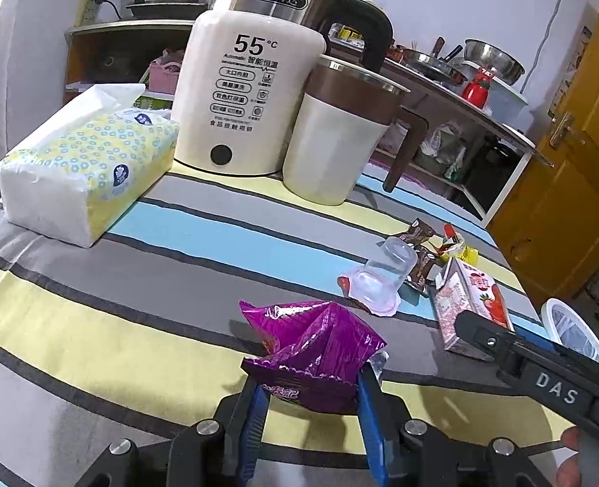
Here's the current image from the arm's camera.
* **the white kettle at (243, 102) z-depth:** 24.4 centimetres.
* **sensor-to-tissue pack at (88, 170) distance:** 14.2 centimetres.
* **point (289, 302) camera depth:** 17.7 centimetres.
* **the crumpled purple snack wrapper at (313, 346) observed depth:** 9.9 centimetres.
